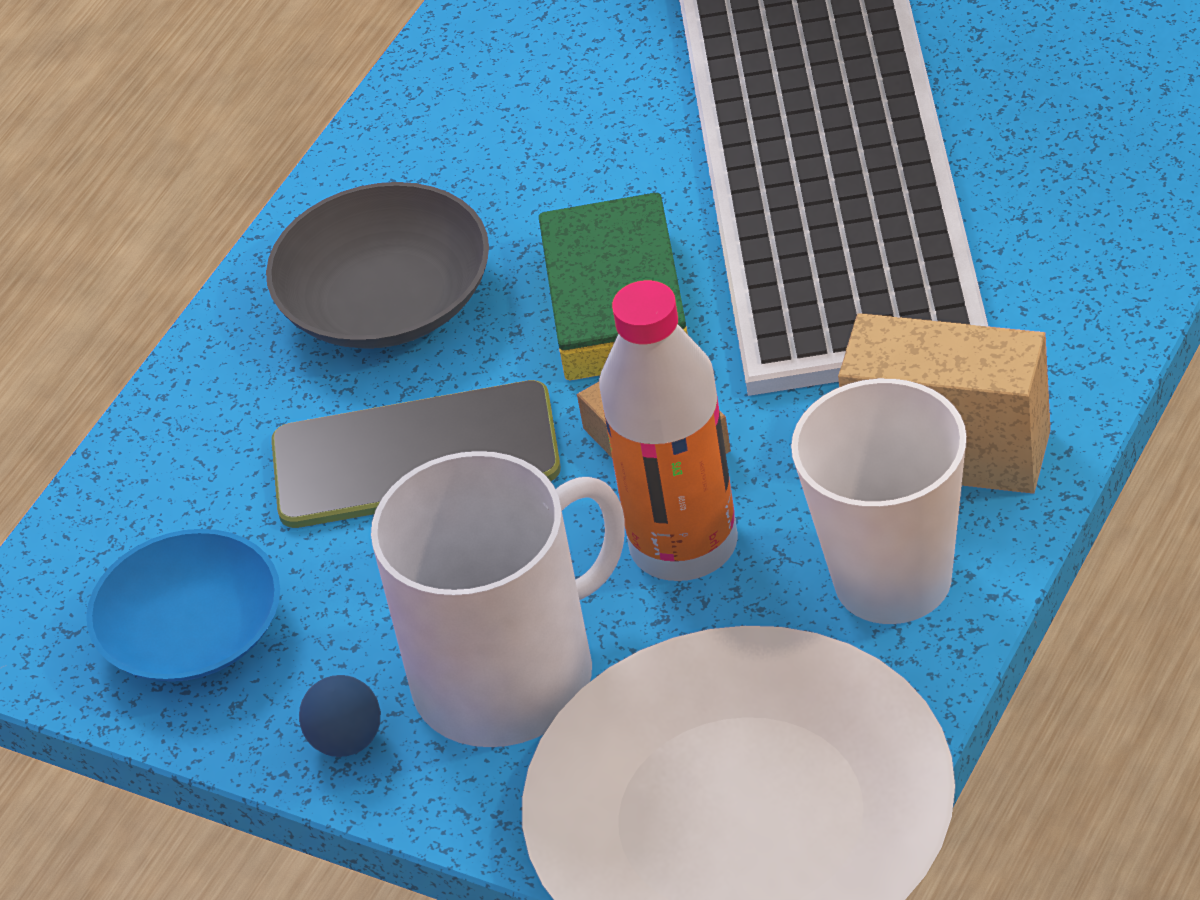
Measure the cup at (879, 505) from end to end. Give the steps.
Real size ≈ 12.1 cm
Opposite edges: (879, 379), (879, 622)
Size in the image = 622 - 379 = 243 px
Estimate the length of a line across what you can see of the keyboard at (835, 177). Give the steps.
Real size ≈ 12.9 cm
Opposite edges: (714, 198), (947, 158)
Size in the image = √((947 - 714)² + (198 - 158)²) = 236 px
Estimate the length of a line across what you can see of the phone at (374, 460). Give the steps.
Real size ≈ 14.8 cm
Opposite edges: (275, 478), (554, 428)
Size in the image = √((554 - 275)² + (478 - 428)²) = 283 px
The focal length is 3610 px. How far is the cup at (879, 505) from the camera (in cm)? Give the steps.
Distance from the camera = focal length · real size / size in the image = 3610 · 12.1 / 243 = 179.8 cm
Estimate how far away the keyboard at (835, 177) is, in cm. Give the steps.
Distance from the camera = focal length · real size / size in the image = 3610 · 12.9 / 236 = 197.3 cm
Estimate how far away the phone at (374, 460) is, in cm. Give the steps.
Distance from the camera = focal length · real size / size in the image = 3610 · 14.8 / 283 = 188.8 cm
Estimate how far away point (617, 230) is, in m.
1.95
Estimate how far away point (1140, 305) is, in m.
1.91
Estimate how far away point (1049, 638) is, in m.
2.79
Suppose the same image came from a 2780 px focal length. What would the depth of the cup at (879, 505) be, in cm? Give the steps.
Distance from the camera = focal length · real size / size in the image = 2780 · 12.1 / 243 = 138.4 cm
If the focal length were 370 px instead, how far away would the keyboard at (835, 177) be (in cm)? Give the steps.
Distance from the camera = focal length · real size / size in the image = 370 · 12.9 / 236 = 20.2 cm
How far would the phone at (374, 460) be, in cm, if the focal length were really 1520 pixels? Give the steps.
Distance from the camera = focal length · real size / size in the image = 1520 · 14.8 / 283 = 79.5 cm
